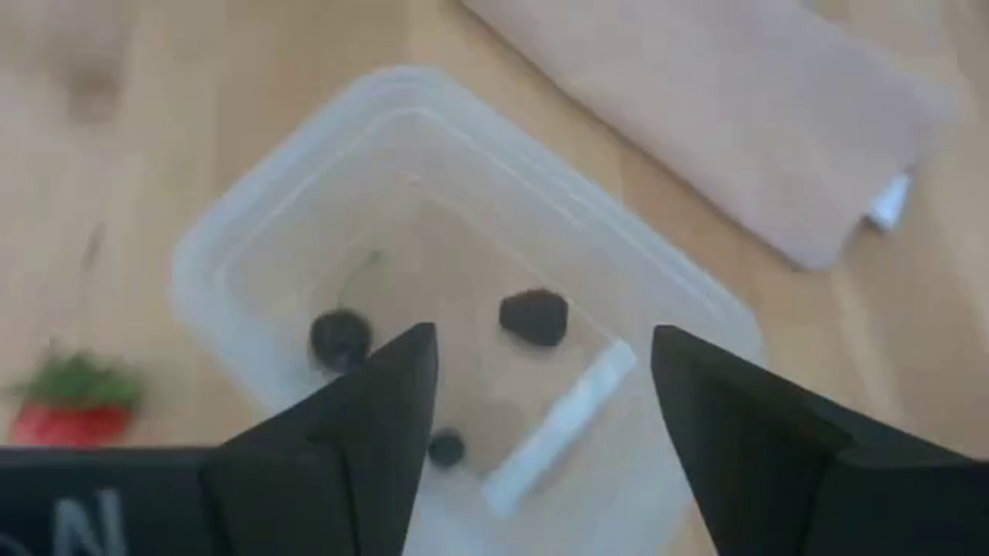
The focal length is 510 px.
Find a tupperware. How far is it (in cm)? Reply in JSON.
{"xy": [464, 278], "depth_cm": 21.6}
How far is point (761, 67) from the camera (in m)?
0.248
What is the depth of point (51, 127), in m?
0.235
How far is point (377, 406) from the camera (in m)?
0.081
